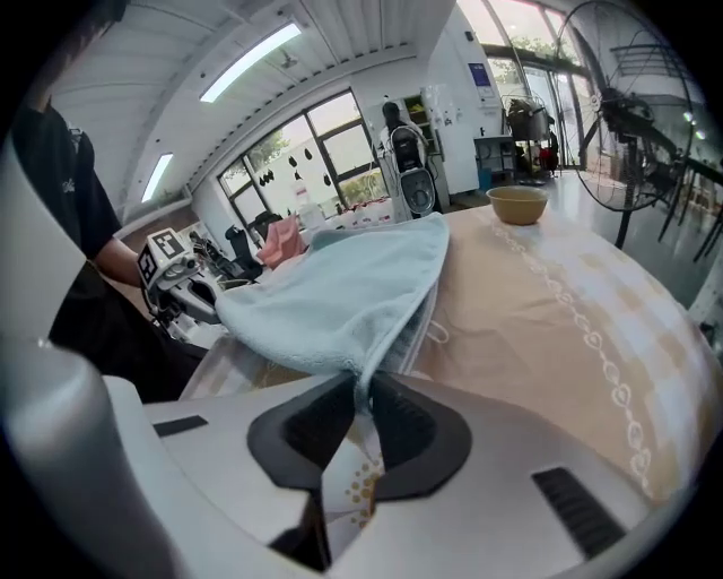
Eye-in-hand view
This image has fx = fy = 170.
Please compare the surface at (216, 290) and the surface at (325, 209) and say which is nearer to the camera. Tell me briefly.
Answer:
That would be the surface at (216, 290).
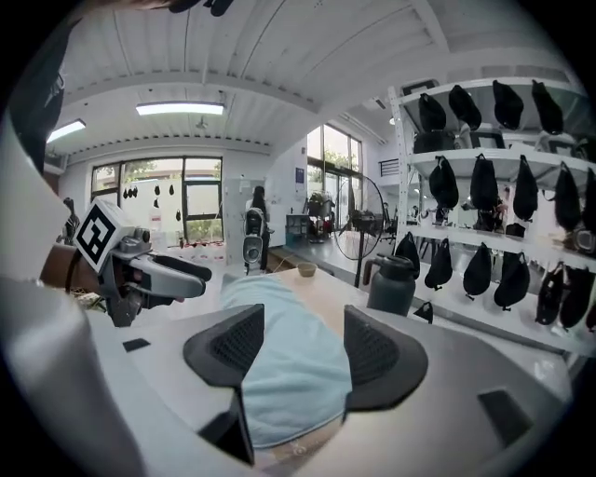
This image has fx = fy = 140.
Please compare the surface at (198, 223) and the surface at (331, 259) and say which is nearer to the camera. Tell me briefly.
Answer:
That would be the surface at (331, 259).
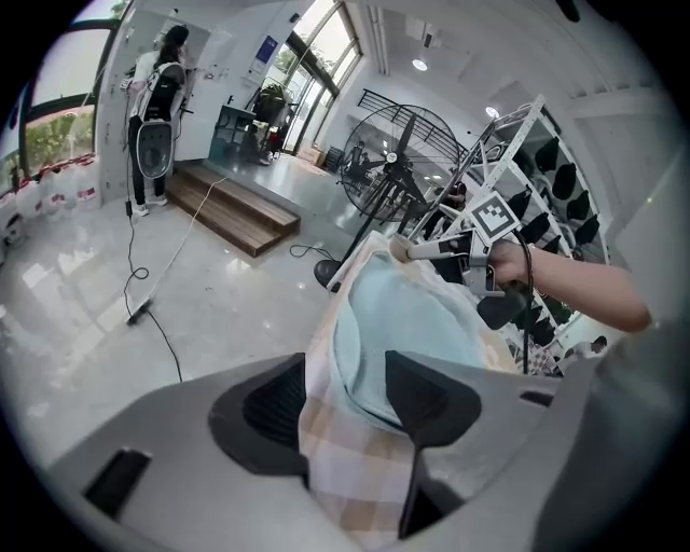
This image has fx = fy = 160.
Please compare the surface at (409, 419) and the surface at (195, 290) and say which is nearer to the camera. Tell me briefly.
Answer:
That would be the surface at (409, 419).
